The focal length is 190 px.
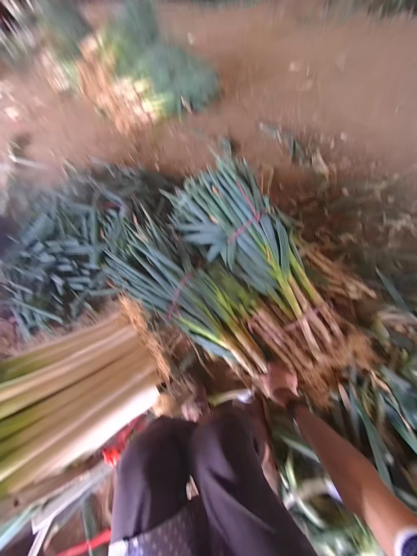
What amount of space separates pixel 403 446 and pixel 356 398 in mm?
155

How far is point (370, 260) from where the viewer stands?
3.023 ft

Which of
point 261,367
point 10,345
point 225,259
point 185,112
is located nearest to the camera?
point 261,367

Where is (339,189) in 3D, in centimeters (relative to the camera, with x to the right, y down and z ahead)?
(83.6, -56.6, 124.4)

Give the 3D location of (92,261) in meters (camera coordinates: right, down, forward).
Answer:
(-0.617, -0.089, 1.035)

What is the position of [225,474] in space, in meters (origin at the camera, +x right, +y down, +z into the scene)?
(0.023, 0.270, 0.268)

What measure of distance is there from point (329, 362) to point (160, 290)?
0.671 meters

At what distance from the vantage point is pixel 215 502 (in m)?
0.259

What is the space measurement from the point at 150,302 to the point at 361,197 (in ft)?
4.483

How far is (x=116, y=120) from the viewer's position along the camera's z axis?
6.376 ft

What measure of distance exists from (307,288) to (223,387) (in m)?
0.477

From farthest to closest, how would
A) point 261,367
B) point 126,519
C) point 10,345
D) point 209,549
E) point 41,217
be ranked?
point 41,217
point 10,345
point 261,367
point 209,549
point 126,519

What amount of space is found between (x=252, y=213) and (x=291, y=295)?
0.353 metres

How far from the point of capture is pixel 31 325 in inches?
35.95

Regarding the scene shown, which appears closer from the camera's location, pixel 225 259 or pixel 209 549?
pixel 209 549

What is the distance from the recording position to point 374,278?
0.816 meters

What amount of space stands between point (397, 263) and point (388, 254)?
0.125 meters

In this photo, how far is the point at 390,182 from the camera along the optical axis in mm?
1365

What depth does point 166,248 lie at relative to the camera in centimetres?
85.0

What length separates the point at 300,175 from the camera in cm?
136.5

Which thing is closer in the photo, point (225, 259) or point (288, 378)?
point (288, 378)

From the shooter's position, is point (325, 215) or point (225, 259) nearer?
point (225, 259)

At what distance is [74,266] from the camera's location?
3.336 ft
